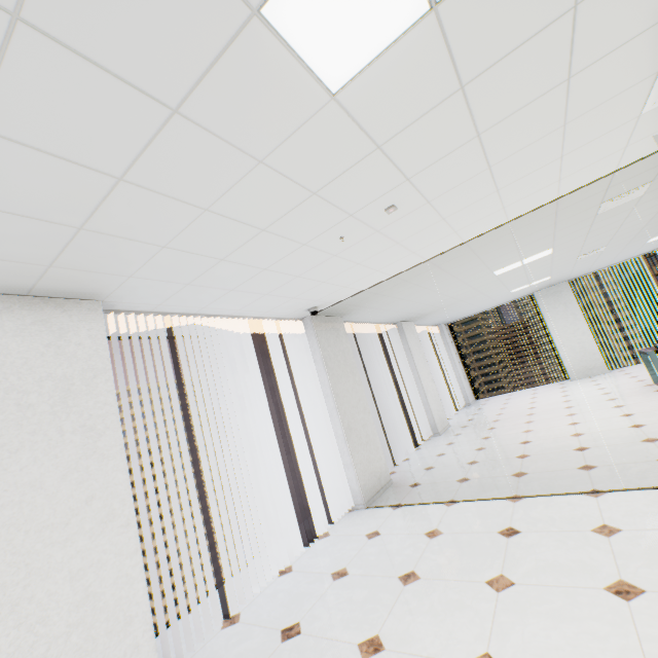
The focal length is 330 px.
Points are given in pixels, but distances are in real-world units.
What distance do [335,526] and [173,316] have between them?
3.43m

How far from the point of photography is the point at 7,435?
209cm

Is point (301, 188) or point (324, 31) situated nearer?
point (324, 31)

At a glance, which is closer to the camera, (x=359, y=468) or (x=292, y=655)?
(x=292, y=655)

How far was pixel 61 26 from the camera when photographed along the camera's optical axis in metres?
1.02

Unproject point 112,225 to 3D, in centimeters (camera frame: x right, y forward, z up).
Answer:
(-129, 196, 61)

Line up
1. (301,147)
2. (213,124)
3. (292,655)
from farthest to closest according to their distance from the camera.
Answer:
1. (292,655)
2. (301,147)
3. (213,124)

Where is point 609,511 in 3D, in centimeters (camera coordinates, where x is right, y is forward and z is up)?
(253, 297, -165)

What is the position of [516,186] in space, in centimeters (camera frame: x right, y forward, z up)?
(171, 299, 130)

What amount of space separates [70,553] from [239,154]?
2.69 metres

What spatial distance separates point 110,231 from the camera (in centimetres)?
200

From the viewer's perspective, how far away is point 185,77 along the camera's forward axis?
1.27m

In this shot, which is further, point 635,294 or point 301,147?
point 635,294

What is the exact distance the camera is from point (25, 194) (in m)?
1.57

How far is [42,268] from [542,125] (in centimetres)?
347

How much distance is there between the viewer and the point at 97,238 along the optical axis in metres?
2.02

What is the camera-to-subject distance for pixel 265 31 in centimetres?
120

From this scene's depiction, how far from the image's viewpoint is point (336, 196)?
2.33 m

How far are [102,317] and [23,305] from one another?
1.66 ft

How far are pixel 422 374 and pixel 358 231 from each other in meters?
6.36

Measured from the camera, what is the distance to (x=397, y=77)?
154 centimetres

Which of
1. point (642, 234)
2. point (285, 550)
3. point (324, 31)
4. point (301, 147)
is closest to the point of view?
point (324, 31)

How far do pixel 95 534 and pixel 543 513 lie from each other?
388 cm
